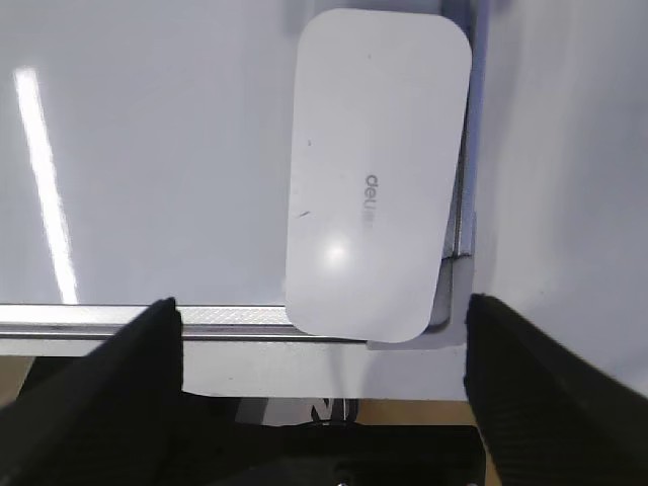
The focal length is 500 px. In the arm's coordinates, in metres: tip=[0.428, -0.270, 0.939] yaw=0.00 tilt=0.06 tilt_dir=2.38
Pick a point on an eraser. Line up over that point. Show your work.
Eraser: pixel (374, 177)
Where the gripper would land: (327, 210)
Gap right in the picture ≈ 0.018 m
Gap up in the picture ≈ 0.013 m
Picture right, in the arm's axes = (cos(yaw), sin(yaw)) = (cos(0.00), sin(0.00)) = (1.000, 0.000)
Picture up, in the arm's axes = (-sin(yaw), cos(yaw)) = (0.000, 1.000)
Move = gap right × picture right + gap up × picture up = 0.018 × (1.000, 0.000) + 0.013 × (0.000, 1.000) = (0.018, 0.013) m
Goal = tip + move = (0.428, -0.270) + (0.018, 0.013) = (0.446, -0.257) m
Length of the move = √(0.018² + 0.013²) = 0.022 m
Lined up before moving (within 0.02 m)? 0.022 ≥ 0.02, so no
